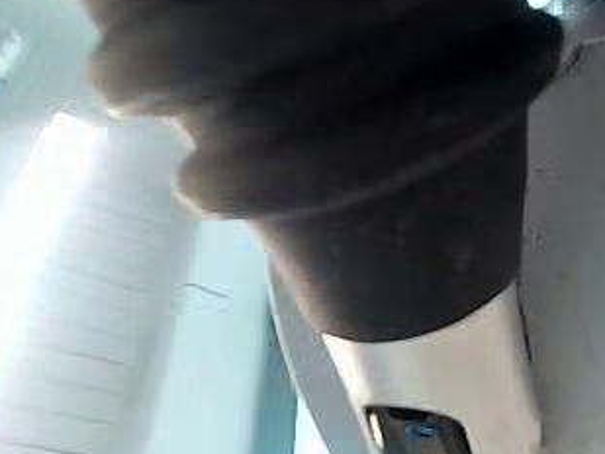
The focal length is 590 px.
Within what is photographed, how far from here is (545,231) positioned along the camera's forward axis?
0.077m

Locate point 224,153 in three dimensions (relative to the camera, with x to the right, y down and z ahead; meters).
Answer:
(-0.007, -0.007, 0.061)

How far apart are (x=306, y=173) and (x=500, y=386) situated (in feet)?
0.119

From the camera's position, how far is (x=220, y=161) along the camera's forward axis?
0.062 m

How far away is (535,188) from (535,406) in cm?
3.0

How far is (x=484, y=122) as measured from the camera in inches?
2.11

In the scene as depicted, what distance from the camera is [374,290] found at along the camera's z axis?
65 millimetres

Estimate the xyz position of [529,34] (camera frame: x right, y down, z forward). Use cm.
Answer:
(2.1, -1.8, 5.4)

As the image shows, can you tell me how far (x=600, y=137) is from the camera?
7.6 centimetres

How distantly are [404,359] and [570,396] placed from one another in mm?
26

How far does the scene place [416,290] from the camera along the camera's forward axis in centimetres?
6.4

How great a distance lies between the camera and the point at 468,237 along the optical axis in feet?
0.202

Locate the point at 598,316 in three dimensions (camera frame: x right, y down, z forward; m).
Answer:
(0.040, 0.012, 0.074)

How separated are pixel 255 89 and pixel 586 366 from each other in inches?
2.21

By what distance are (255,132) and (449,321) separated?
0.098 ft

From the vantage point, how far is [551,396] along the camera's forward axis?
7.6cm

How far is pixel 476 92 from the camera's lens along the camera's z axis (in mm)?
52
